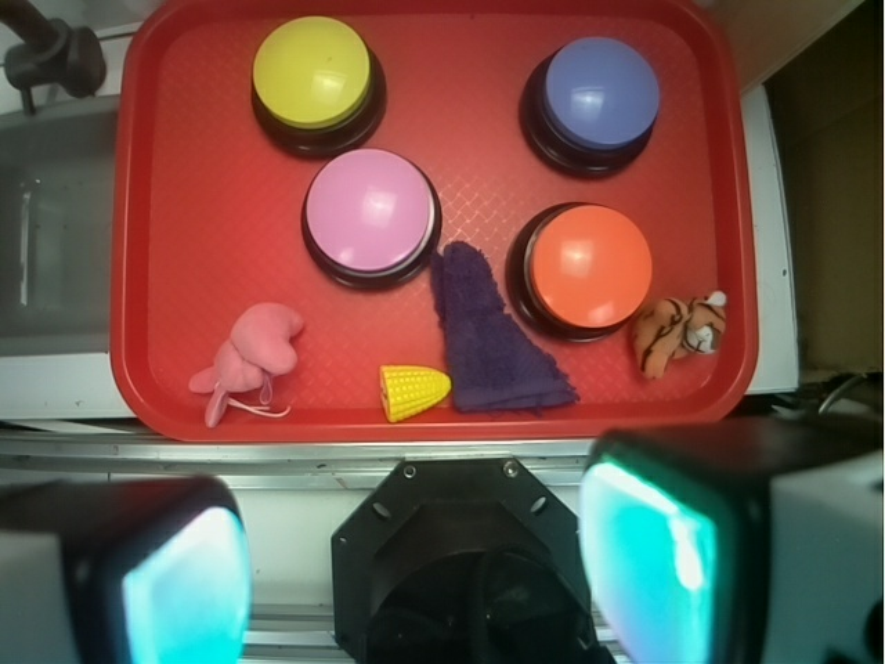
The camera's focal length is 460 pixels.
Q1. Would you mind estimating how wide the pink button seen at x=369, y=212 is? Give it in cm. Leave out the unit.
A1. 8.1

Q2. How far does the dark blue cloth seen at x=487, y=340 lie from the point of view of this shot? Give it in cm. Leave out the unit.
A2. 28.4

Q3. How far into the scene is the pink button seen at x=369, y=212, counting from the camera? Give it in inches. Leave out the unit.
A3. 10.4

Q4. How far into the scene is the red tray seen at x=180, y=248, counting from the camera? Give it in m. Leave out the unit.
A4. 0.290

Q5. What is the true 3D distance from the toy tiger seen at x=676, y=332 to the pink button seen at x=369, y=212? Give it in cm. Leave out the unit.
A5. 19.9

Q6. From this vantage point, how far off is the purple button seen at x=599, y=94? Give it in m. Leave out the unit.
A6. 0.263

